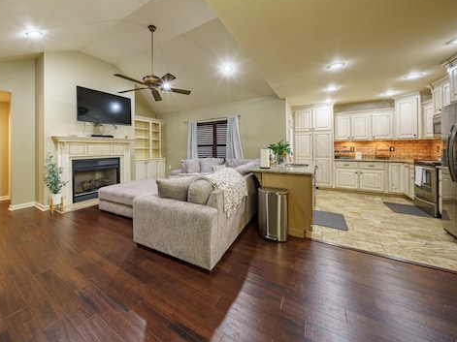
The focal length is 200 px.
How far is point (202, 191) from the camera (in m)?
2.188
